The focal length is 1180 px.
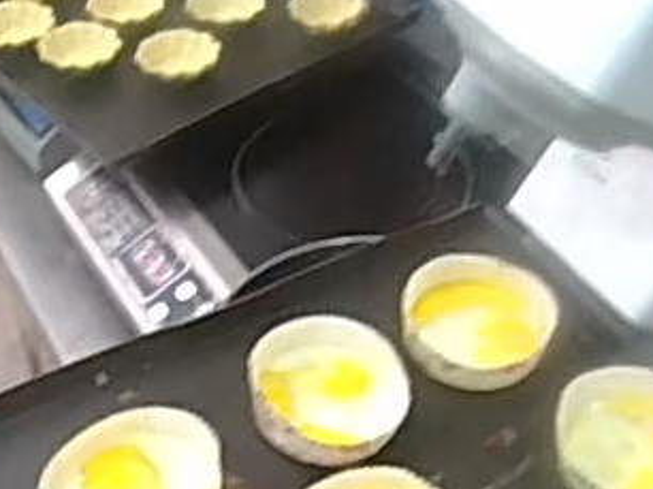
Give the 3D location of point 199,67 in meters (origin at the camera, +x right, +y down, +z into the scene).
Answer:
(-0.126, -0.176, 1.166)

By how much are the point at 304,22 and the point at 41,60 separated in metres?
0.27

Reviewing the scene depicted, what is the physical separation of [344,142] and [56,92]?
0.964ft

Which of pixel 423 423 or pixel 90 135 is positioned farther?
pixel 90 135

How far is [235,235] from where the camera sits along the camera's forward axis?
1.12 metres

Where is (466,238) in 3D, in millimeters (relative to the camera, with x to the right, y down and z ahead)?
(94, -4, 813)

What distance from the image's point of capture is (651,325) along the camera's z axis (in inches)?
30.37

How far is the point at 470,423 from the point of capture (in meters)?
0.72

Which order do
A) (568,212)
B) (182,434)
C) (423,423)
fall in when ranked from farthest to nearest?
(568,212) → (423,423) → (182,434)

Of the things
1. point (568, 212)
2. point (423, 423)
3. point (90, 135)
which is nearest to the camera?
point (423, 423)

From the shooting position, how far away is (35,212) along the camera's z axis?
4.023ft

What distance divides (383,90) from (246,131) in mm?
136

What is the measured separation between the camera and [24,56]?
46.69 inches

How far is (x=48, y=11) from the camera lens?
1.24 meters

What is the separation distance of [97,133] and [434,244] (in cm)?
43.0

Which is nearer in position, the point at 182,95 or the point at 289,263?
the point at 289,263

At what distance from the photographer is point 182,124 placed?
110.9 cm

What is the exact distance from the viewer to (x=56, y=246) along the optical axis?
46.90 inches

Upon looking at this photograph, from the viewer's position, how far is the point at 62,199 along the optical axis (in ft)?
3.70

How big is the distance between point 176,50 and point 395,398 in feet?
1.98

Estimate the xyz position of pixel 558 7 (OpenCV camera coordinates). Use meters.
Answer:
(0.118, -0.121, 0.619)

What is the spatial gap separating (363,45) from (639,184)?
1.413 ft

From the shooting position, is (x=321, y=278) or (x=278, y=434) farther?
(x=321, y=278)
